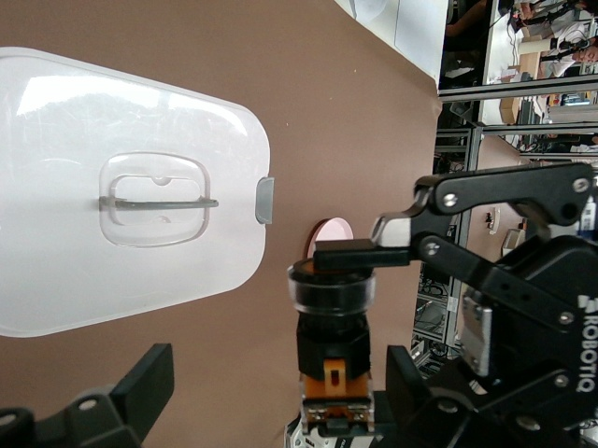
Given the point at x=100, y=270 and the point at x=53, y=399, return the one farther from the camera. The point at x=53, y=399.
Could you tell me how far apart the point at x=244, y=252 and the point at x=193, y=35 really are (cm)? ~34 cm.
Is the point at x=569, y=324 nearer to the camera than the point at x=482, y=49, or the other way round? The point at x=569, y=324.
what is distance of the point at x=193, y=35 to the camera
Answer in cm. ~55 cm.
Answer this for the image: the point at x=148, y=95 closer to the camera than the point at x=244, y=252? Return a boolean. True
